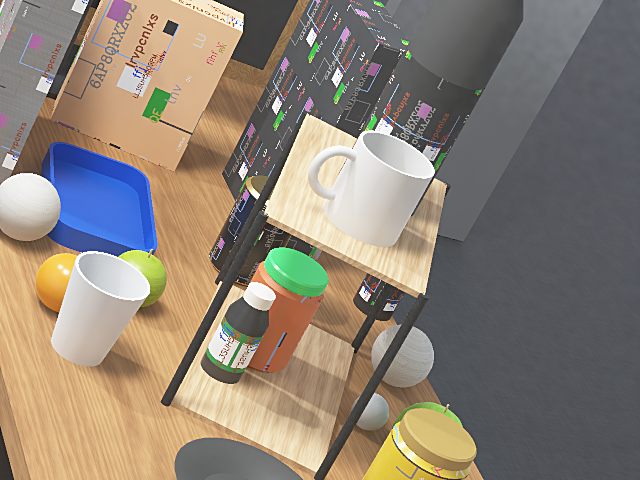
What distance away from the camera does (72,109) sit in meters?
2.26

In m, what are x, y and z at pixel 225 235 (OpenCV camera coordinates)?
(-0.107, -0.005, 2.117)

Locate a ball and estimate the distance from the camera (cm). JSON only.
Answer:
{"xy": [407, 359], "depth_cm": 205.0}

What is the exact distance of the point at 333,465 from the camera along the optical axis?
189.2 centimetres

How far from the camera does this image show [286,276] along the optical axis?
1.92 m

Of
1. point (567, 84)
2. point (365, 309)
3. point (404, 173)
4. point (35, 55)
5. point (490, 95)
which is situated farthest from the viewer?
point (567, 84)

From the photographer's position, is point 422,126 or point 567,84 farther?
point 567,84

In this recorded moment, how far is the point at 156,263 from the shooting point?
1.96 metres

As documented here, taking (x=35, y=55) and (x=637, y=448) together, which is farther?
(x=637, y=448)

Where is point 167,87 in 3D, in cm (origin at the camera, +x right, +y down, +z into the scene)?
(-18.3, -18.3, 224.6)

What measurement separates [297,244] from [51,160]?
30.7 cm

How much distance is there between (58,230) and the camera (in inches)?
79.25

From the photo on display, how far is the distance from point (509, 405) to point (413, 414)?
72.74 inches

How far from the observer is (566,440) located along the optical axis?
359.9 cm

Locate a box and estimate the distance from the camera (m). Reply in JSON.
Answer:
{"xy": [148, 74], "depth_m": 2.238}

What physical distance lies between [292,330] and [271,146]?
1.229 feet

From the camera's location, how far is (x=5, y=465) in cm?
272.1

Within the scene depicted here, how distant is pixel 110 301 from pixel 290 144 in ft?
1.09

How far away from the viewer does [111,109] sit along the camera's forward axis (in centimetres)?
225.8
